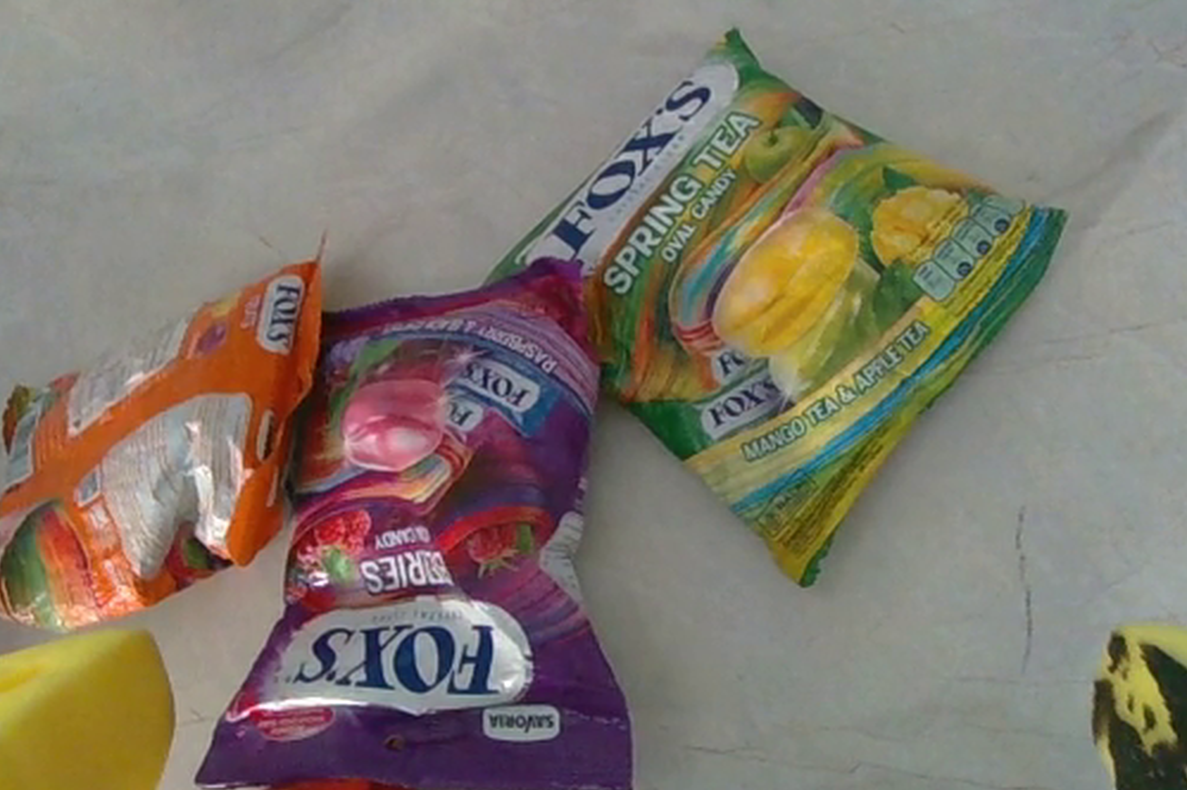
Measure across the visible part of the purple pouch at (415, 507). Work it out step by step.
Actual span ≈ 15.6 cm
Edge pixels: (415, 298), (415, 786)
Span in pixels = 786 − 298 = 488 px
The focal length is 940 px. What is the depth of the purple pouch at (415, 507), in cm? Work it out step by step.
Depth = focal length × actual span / span in pixels = 940 × 15.6 / 488 = 30.0 cm
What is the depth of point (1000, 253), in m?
0.272
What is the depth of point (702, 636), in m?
0.287
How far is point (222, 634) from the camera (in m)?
0.343
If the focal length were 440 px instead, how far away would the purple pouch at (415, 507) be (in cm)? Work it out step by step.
Depth = focal length × actual span / span in pixels = 440 × 15.6 / 488 = 14.1 cm
